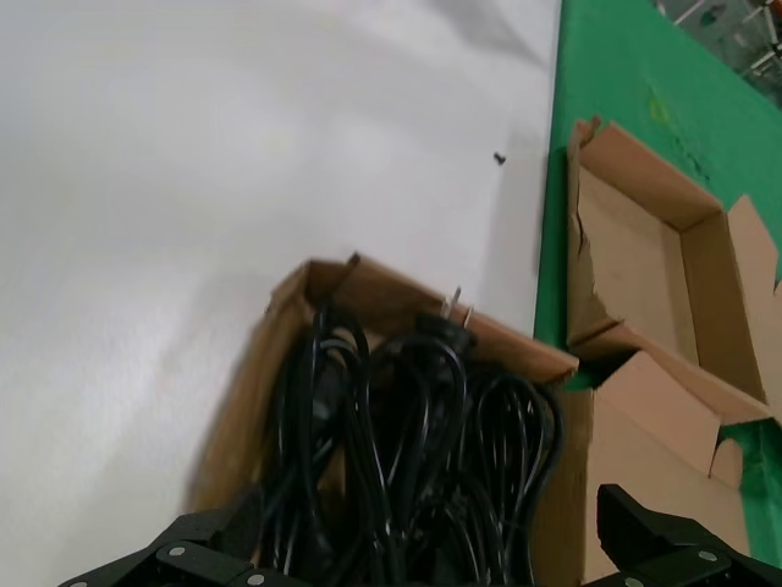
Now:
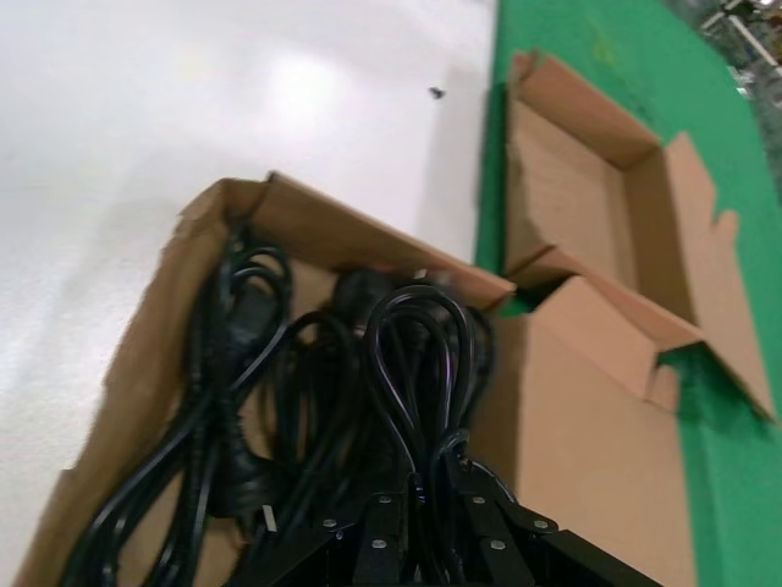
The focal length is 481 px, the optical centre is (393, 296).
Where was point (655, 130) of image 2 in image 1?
[715, 192]
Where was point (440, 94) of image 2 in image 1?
[502, 160]
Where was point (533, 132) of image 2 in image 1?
[593, 197]
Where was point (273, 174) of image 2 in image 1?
[356, 256]
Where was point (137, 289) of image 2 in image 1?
[226, 361]
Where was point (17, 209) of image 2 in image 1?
[124, 284]
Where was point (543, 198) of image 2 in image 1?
[602, 263]
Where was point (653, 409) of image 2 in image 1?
[717, 485]
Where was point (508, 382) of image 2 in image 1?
[573, 459]
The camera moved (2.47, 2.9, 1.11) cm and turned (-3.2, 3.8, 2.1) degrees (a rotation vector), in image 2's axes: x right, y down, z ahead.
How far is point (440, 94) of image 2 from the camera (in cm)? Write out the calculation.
In image 1: (502, 160)
Lens distortion: small
Without the rotation = (502, 160) rotated by (3.2, -3.8, -2.1) degrees = (465, 129)
Parallax in y = 129 − 94 = 35 px
Pixels from centre = 129 − 296 = -167 px
Depth = (focal length × move down − pixels from centre × move ahead) ÷ parallax = (481 × 2.9 − (-167) × 1.11) ÷ 35 = (1394.9 − (-185.37)) ÷ 35 = 1580.27 ÷ 35 = 45.2 cm
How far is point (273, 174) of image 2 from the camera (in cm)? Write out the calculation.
In image 1: (356, 256)
Lens distortion: small
Without the rotation = (356, 256) rotated by (3.2, -3.8, -2.1) degrees = (321, 230)
Parallax in y = 230 − 174 = 56 px
Pixels from centre = 230 − 296 = -66 px
Depth = (focal length × move down − pixels from centre × move ahead) ÷ parallax = (481 × 2.9 − (-66) × 1.11) ÷ 56 = (1394.9 − (-73.26)) ÷ 56 = 1468.16 ÷ 56 = 26.2 cm
